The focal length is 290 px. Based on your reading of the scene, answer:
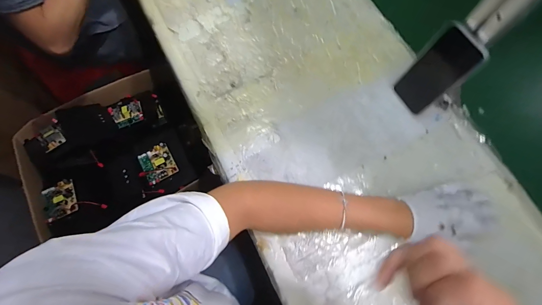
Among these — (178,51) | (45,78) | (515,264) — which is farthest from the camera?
(45,78)

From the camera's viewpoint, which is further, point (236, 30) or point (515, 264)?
point (236, 30)

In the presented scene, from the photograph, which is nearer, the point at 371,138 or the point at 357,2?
the point at 371,138

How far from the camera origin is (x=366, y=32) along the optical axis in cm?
55.8

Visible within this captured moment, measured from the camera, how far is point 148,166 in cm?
87.9

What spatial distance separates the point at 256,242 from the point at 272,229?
4.6 centimetres

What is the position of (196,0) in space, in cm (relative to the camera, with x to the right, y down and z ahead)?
(-15.4, -31.4, 59.9)

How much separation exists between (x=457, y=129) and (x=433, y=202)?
152 millimetres

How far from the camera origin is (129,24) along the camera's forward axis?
34.76 inches

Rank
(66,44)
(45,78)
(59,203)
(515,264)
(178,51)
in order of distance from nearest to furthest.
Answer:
(515,264), (178,51), (66,44), (59,203), (45,78)

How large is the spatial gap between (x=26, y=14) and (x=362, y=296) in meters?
0.810

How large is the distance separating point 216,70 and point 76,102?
25.89 inches

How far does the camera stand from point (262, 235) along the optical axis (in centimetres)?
44.9

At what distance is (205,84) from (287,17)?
0.215 m

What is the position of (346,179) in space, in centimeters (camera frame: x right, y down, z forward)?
(12.5, 4.5, 48.2)

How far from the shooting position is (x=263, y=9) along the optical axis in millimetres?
587

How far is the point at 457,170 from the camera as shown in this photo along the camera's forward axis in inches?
18.25

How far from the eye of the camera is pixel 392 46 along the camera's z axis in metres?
0.546

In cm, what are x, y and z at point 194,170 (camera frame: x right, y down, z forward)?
(-22.9, 5.2, 86.3)

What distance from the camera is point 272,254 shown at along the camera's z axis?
1.441ft

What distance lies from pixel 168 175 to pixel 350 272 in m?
0.605

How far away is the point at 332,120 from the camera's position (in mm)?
510

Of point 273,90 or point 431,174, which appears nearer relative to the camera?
point 431,174
